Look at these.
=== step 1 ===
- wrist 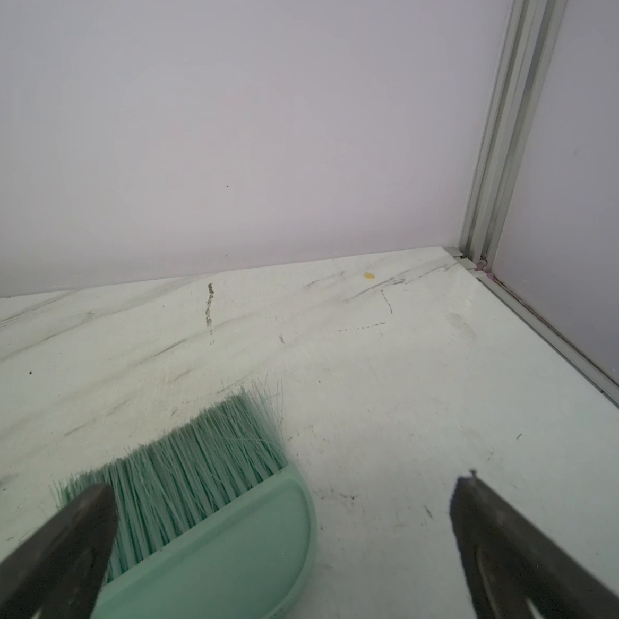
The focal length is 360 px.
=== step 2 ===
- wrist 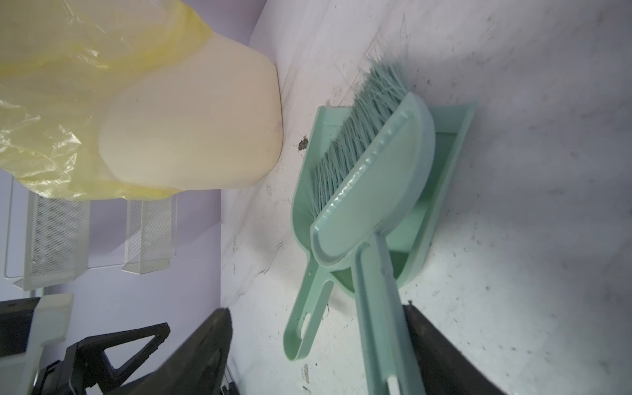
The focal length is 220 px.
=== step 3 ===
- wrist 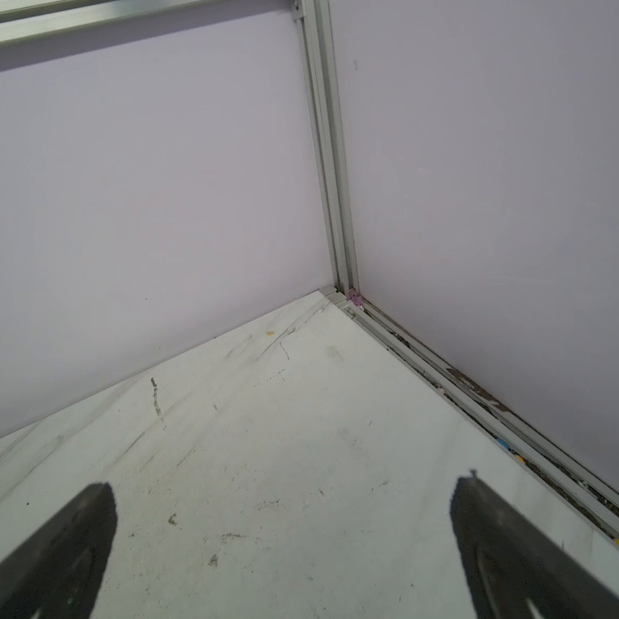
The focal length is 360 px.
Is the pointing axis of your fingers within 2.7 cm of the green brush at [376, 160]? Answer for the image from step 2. nope
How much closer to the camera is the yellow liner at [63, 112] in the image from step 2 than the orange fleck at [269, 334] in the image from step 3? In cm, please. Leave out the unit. 32.2
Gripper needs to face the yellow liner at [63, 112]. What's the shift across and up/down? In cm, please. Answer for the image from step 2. 21.0 left and 5.8 up
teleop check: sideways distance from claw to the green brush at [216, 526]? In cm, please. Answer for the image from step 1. 3.1 left
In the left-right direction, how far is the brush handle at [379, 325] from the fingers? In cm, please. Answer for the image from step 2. 2.7 right
